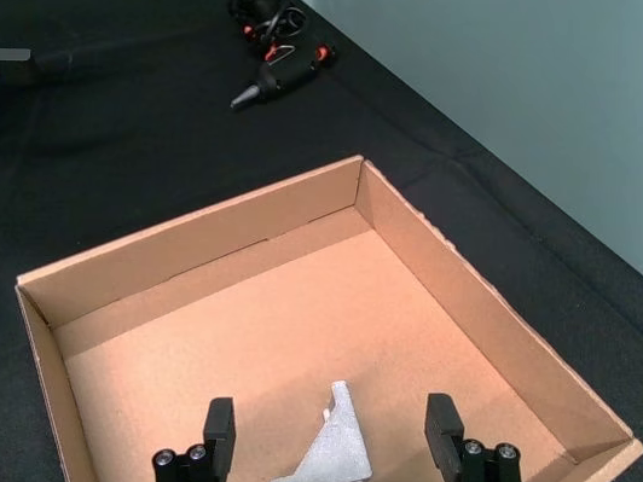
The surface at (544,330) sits 10.9 inches from the camera.
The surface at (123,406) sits 8.7 inches from the camera.
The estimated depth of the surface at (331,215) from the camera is 12.4 inches.
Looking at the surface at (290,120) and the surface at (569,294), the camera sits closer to the surface at (569,294).
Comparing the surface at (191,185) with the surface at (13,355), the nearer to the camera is the surface at (13,355).
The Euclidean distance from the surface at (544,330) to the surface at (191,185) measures 9.4 inches.
